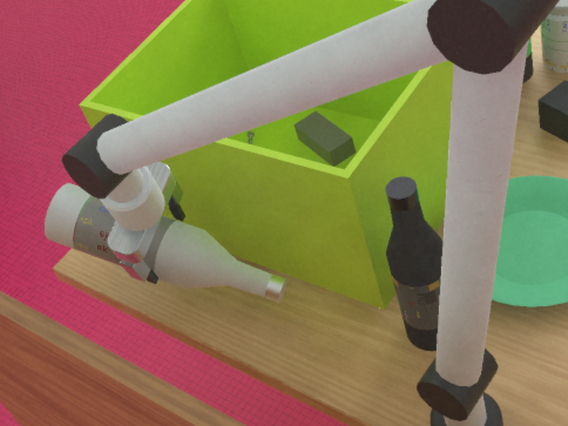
(1) What depth would a depth sensor at the camera report for the bottle at 414,263?
Solution: Around 36.0 inches.
(2) Give me the depth of point 126,99.
Solution: Around 46.3 inches.
(3) Point 298,218 and point 194,89: which is further from the camera?
Solution: Point 194,89.
(4) If you measured straight from the block at 325,139 to the bottle at 414,263 with a ruler, what would you get?
Solution: Around 14.9 inches.
(5) Distance, point 270,134 to point 430,191?
Solution: Around 12.9 inches.
(6) At what distance from the camera does the block at 325,139 appear?
Solution: Around 49.2 inches.
(7) Check which of point 430,191 and point 238,73 is farther from the camera.
Solution: Point 238,73.
